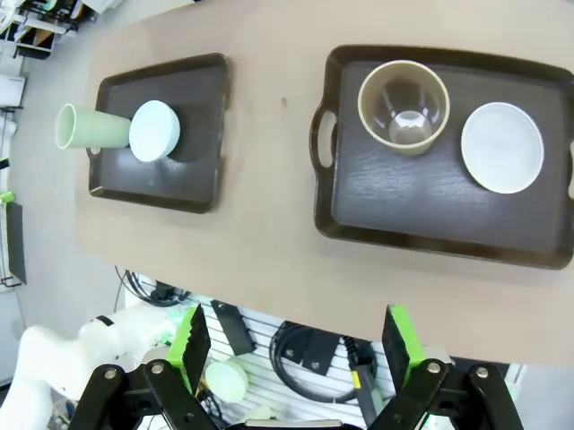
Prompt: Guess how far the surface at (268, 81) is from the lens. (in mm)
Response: about 505 millimetres

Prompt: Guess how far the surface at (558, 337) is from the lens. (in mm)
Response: about 358 millimetres

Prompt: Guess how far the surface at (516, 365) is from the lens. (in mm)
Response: about 506 millimetres

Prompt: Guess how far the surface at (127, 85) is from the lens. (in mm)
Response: about 631 millimetres

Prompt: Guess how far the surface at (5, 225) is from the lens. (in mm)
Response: about 2835 millimetres

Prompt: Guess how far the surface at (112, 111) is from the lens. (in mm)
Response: about 657 millimetres

